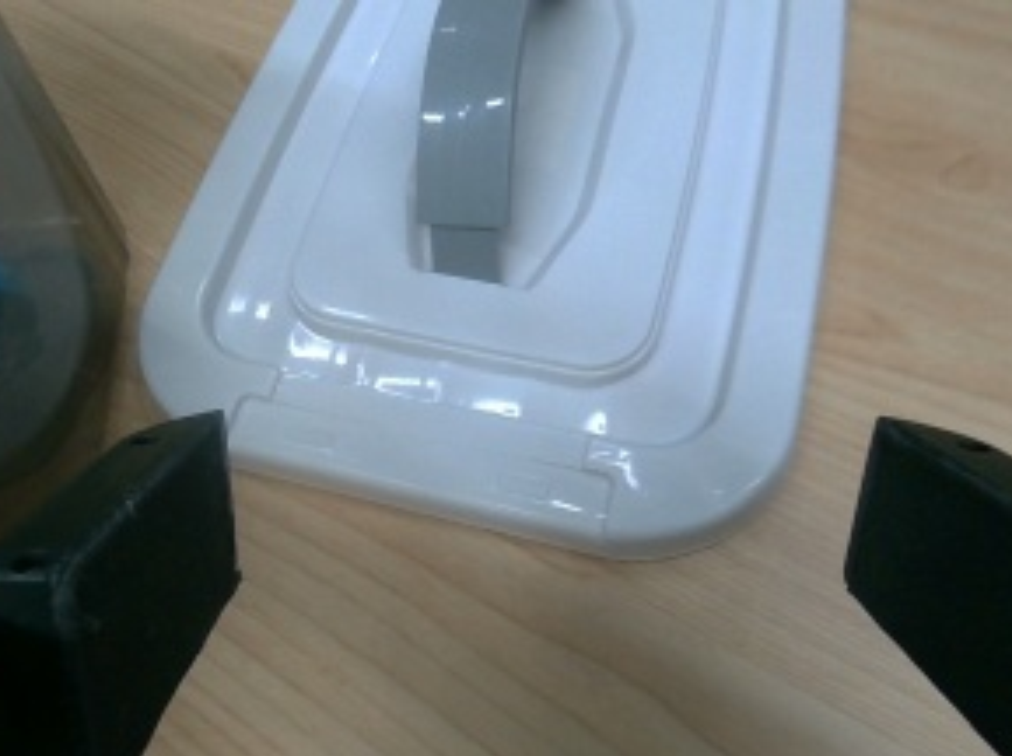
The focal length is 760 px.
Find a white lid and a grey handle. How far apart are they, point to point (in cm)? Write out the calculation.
White lid: at (562, 407), depth: about 18.3 cm
Grey handle: at (467, 103), depth: about 18.3 cm
Difference across the image: about 7.7 cm
Depth difference = 18.3 - 18.3 = 0.0 cm
Straight-line distance = sqrt(difference across the image^2 + depth difference^2) = sqrt(7.7^2 + 0.0^2) = 7.7 cm
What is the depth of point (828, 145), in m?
0.21
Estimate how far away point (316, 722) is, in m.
0.17
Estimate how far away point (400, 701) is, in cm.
16.6
